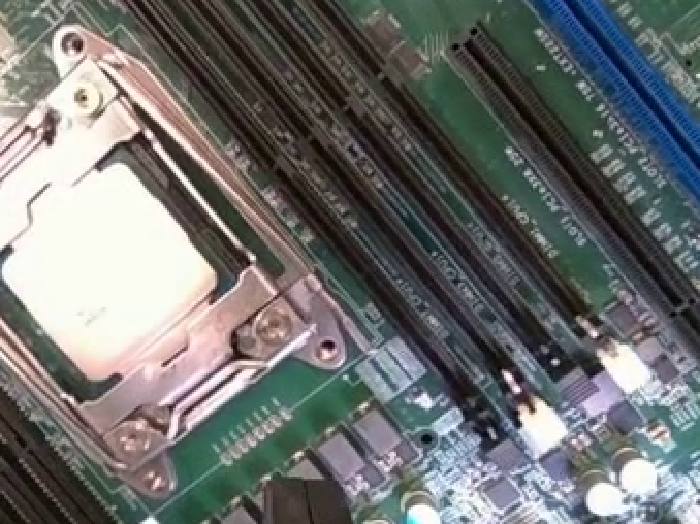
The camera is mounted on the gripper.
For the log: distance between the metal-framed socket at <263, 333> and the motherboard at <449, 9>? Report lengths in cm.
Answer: 8.3 cm
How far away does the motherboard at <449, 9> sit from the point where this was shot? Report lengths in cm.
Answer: 18.4 cm
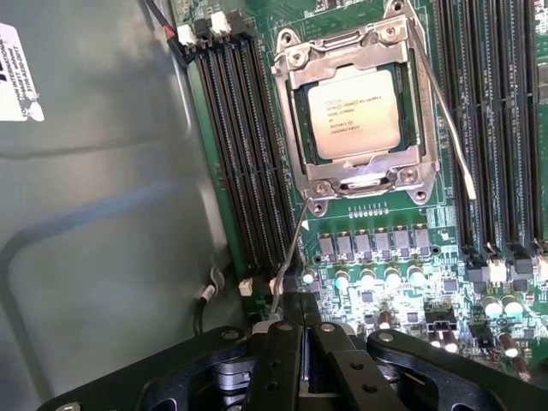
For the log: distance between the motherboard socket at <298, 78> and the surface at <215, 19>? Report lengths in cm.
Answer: 5.1 cm
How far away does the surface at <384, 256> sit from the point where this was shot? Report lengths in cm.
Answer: 19.2 cm
